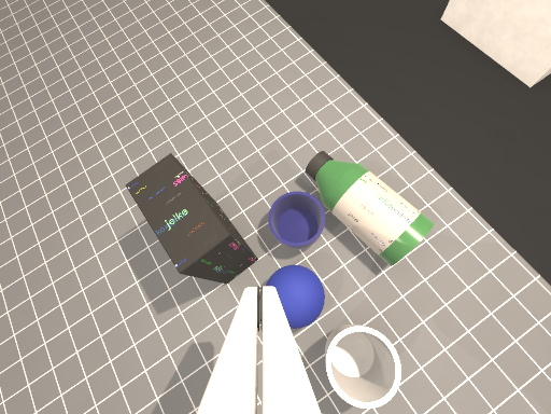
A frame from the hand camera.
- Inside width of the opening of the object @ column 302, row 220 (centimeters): 5 cm
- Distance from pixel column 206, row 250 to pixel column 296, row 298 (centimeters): 9 cm
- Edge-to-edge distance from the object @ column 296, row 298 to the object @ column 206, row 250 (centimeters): 3 cm
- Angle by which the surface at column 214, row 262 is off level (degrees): 90°
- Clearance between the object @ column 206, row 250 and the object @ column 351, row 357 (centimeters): 10 cm
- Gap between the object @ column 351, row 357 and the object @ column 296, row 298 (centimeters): 2 cm
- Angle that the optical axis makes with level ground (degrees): 71°
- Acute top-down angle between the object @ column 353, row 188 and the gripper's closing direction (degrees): 49°
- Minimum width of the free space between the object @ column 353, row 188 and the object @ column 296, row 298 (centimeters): 6 cm
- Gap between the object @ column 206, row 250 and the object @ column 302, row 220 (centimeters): 3 cm
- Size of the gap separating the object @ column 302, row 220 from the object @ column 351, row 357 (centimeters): 8 cm
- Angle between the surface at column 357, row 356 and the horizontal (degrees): 0°
